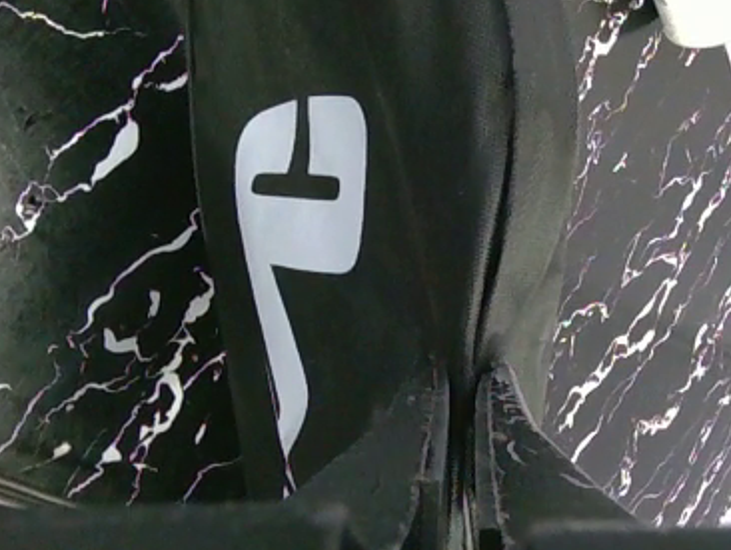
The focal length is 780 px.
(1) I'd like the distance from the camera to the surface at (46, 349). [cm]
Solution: about 31.1 cm
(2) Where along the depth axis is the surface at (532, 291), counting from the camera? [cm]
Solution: about 13.9 cm
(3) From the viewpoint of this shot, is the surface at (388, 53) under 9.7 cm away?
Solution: no
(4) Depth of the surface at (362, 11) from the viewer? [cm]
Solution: about 15.1 cm
